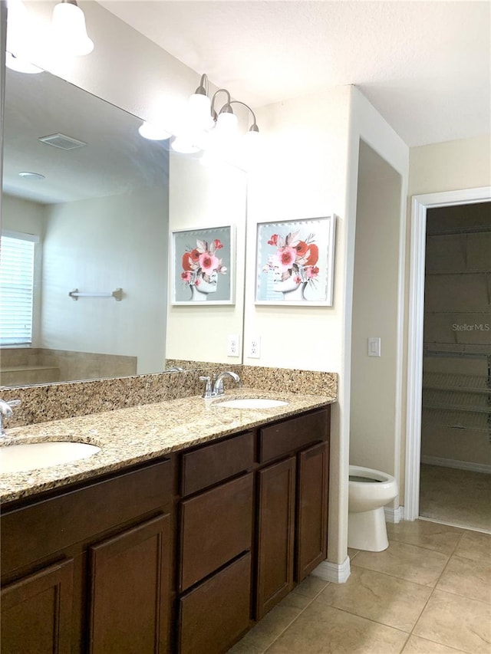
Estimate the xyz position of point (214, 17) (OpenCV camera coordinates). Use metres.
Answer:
(-0.12, -1.19, 1.92)

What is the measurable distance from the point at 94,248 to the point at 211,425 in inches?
32.3

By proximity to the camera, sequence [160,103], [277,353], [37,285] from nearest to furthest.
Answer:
[37,285] < [160,103] < [277,353]

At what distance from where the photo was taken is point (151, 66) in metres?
2.12

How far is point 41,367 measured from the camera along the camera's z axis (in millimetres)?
1740

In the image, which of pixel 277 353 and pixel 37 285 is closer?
pixel 37 285

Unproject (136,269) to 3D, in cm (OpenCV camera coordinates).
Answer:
(-47, -25, 219)

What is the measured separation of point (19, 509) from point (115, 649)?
0.51m

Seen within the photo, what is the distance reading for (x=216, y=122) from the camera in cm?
245

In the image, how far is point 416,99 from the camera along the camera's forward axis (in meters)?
2.59

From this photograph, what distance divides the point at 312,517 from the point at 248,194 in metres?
1.69

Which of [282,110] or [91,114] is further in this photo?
[282,110]

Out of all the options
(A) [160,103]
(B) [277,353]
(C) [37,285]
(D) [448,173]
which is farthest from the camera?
(D) [448,173]

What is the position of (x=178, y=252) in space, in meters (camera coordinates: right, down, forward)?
(-0.33, -0.37, 2.47)

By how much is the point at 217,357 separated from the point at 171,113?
3.98 ft

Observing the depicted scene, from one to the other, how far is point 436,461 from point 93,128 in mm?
4001

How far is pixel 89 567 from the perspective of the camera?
47.3 inches

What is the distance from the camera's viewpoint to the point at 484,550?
278cm

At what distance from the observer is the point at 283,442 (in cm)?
204

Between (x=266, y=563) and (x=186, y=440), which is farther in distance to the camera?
(x=266, y=563)

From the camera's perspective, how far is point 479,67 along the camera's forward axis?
7.39ft

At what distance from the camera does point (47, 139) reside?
1751mm

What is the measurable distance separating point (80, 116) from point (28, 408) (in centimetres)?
107
